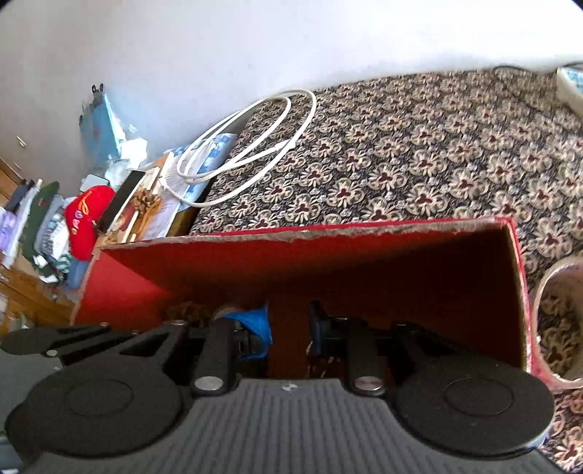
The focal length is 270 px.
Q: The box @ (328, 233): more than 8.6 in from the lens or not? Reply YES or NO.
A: NO
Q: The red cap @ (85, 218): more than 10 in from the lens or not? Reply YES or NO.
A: YES
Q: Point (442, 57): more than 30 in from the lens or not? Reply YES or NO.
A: NO
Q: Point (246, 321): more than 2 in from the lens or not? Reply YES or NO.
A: YES
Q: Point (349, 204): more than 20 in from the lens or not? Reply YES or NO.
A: NO
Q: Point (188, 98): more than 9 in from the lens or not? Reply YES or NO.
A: YES
